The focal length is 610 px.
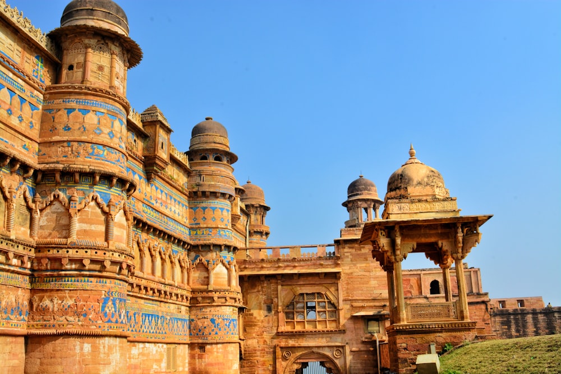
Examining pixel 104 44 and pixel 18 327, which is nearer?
pixel 18 327

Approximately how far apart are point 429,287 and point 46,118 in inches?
958

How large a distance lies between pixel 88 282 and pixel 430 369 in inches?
308

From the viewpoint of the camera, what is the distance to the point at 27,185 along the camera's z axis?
46.5 feet

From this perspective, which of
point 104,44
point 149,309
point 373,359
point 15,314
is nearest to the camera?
point 15,314

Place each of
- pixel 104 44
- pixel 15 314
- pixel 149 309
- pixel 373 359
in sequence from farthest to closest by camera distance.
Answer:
pixel 373 359, pixel 149 309, pixel 104 44, pixel 15 314

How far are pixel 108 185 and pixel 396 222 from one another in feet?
25.8

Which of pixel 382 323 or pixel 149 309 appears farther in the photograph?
pixel 382 323

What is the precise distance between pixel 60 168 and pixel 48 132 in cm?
113

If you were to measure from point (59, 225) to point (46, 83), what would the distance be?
3775 millimetres

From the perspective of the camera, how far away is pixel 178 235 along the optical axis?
23.2 m

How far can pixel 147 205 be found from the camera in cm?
2070

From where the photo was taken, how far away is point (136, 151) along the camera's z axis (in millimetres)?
20000

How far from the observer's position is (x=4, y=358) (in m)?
12.6

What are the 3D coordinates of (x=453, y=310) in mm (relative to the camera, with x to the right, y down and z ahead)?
(4734, 3403, 16844)

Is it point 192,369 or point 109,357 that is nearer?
point 109,357

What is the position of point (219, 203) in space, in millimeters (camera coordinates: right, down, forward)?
(-2523, 674, 25438)

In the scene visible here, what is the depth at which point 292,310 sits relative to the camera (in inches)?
1156

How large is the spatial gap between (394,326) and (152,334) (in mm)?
8108

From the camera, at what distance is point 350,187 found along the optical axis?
3891cm

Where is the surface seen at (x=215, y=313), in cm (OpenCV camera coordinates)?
(-252, 491, 2389)

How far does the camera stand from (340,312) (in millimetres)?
28953

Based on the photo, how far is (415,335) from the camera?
16.5 m
